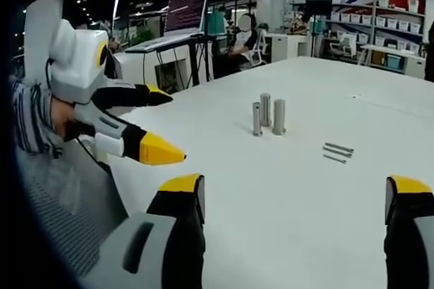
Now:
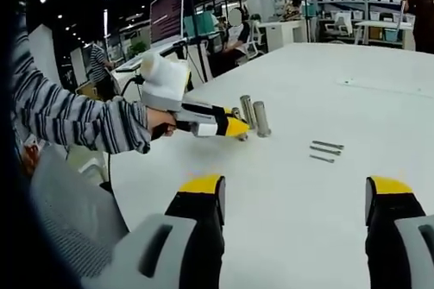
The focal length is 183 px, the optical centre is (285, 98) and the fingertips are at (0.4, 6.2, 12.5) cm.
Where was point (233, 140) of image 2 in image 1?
[247, 134]
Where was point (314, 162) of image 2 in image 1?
[327, 162]
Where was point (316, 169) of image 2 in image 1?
[328, 168]
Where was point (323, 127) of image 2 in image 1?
[335, 131]
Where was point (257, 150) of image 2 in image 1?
[272, 146]
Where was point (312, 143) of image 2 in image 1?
[325, 145]
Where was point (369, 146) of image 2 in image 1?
[377, 152]
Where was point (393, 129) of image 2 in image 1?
[397, 141]
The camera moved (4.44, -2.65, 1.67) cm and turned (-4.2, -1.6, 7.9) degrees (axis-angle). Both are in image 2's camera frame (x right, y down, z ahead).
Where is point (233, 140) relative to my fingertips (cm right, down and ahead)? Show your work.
Match in image 1: (247, 134)
Lens distortion: too large to triangulate
Estimated depth ≈ 32.5 cm
Right of the camera ≈ -9.6 cm
Down from the camera ≈ 7.9 cm
From the fingertips = (right, down, depth) − fingertips = (-9.6, 7.9, 32.5) − (0.4, 6.2, 12.5) = (-10.0, 1.7, 20.0) cm
Would the fingertips close on that exact spot? no
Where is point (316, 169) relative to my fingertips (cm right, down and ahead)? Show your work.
Match in image 1: (328, 168)
Lens distortion: too large to triangulate
Estimated depth ≈ 24.4 cm
Right of the camera ≈ 4.4 cm
Down from the camera ≈ 10.2 cm
From the fingertips = (right, down, depth) − fingertips = (4.4, 10.2, 24.4) − (0.4, 6.2, 12.5) = (4.0, 4.0, 11.9) cm
Would the fingertips close on that exact spot? no
